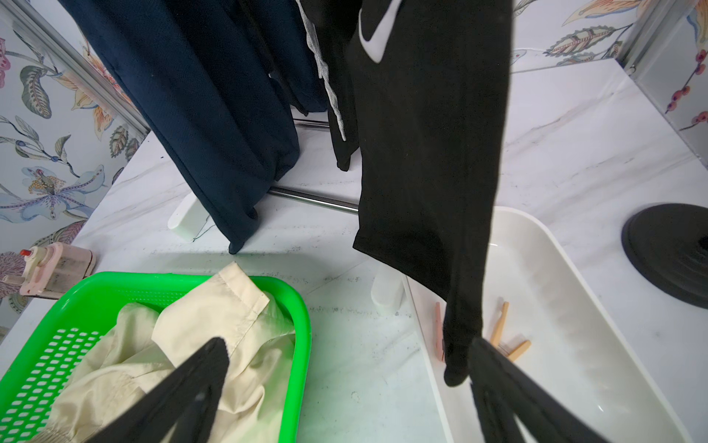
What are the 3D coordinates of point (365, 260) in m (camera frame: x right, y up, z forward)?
(0.029, -0.066, 0.364)

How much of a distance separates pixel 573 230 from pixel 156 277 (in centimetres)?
54.0

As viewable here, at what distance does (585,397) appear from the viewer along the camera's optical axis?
9.37 inches

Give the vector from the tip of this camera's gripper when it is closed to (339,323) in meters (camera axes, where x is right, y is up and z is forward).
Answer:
(-0.009, -0.086, 0.234)

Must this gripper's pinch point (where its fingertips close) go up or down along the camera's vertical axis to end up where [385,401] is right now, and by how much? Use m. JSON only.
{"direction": "down", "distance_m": 0.145}

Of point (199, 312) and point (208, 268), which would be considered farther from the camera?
point (208, 268)

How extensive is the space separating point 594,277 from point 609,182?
14.2 centimetres

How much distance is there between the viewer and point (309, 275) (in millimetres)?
372

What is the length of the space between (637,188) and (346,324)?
0.421 meters

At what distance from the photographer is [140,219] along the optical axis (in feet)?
1.725

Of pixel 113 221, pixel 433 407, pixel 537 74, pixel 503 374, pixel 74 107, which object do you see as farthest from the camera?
pixel 74 107

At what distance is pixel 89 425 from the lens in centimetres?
25.8

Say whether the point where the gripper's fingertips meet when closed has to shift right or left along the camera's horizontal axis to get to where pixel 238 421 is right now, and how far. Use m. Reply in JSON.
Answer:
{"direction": "left", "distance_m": 0.096}

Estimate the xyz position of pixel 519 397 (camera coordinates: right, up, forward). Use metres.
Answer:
(0.048, -0.048, 0.069)

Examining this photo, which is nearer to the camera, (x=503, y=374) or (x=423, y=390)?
(x=503, y=374)

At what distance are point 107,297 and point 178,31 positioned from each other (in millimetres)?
350

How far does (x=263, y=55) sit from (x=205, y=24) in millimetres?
80

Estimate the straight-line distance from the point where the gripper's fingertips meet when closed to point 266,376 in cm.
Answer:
18.6

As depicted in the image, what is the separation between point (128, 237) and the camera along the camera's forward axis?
50.6 cm

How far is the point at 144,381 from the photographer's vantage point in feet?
0.810

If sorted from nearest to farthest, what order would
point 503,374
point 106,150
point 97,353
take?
1. point 503,374
2. point 97,353
3. point 106,150

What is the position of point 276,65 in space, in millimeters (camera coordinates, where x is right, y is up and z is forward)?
(-101, 200, 362)

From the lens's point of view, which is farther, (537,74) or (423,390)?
(537,74)

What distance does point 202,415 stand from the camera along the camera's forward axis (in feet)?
0.268

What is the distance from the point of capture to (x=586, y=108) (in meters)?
0.412

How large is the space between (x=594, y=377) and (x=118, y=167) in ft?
3.406

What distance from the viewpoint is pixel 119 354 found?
1.022 ft
